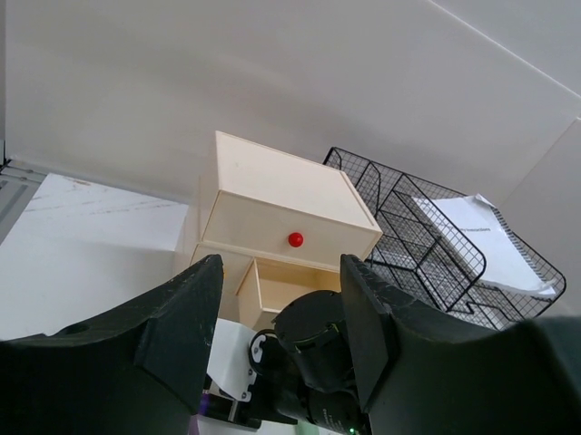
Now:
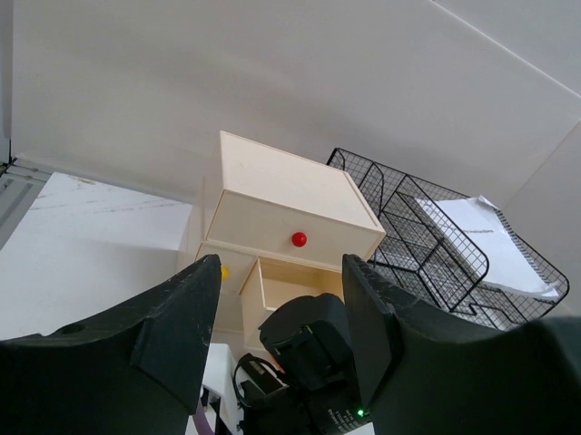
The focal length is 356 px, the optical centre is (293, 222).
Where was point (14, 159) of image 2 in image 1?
[8, 161]
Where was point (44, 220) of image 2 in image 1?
[39, 222]
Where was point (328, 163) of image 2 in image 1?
[324, 162]
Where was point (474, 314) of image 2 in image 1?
[471, 313]
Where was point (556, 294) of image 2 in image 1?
[553, 292]
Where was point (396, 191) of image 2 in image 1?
[393, 190]
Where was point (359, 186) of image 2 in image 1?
[356, 185]
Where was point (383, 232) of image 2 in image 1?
[380, 231]
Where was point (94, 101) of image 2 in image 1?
[89, 102]
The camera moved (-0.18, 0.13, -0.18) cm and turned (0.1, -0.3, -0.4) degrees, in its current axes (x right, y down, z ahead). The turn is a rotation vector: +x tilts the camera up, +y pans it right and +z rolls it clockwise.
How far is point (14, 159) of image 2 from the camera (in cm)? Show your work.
In image 1: (8, 161)
Lens distortion: small
Without the rotation = (8, 161) rotated by (-0.1, 0.3, 0.4) degrees = (12, 160)
Shift in x = 12 - 14 = -2 px, too small to triangulate
Depth: about 66.9 cm
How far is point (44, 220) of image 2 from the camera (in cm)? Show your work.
In image 1: (39, 222)
Lens distortion: small
Without the rotation = (39, 222) rotated by (-0.1, 0.3, 0.4) degrees = (42, 221)
Shift in x = 42 - 44 = -2 px, too small to triangulate
Depth: about 56.3 cm
